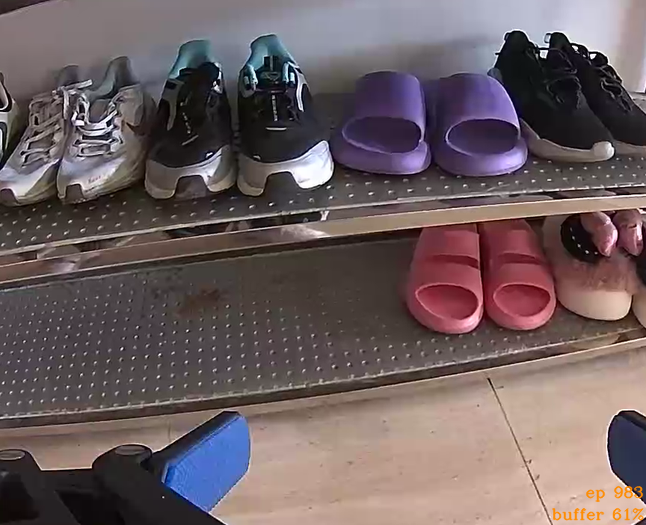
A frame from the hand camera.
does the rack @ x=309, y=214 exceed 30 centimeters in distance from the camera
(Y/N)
Y
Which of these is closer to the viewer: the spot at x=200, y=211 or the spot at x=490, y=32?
the spot at x=200, y=211
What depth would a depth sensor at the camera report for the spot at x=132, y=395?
about 71.3 centimeters
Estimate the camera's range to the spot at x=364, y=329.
about 77.9 centimeters
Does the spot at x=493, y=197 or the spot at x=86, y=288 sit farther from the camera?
the spot at x=86, y=288
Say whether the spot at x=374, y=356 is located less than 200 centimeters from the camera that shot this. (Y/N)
Y
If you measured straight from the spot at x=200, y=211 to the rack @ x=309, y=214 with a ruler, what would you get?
about 11.1 centimeters
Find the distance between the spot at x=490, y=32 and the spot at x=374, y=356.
about 49.7 centimeters
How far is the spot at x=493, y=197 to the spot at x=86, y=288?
about 66.8 centimeters
